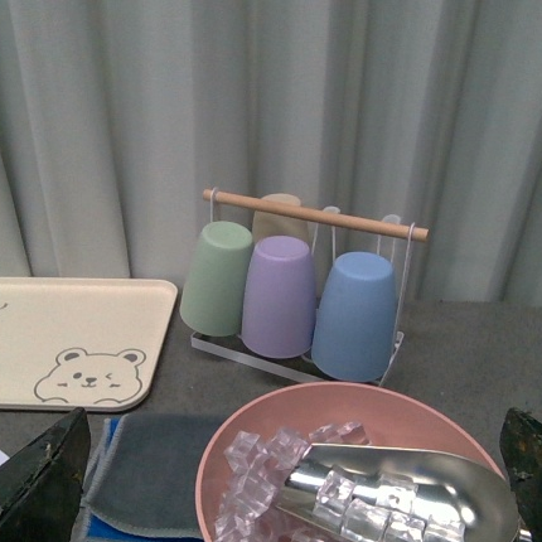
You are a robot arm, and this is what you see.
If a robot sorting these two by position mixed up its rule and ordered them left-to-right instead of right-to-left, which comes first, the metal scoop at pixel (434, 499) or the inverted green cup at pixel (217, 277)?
the inverted green cup

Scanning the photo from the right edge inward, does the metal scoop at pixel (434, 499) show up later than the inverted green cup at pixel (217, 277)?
no

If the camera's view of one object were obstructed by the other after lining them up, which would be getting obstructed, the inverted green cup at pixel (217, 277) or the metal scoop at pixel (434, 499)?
the inverted green cup

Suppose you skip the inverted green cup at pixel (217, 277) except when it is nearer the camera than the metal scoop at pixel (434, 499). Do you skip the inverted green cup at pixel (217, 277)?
yes

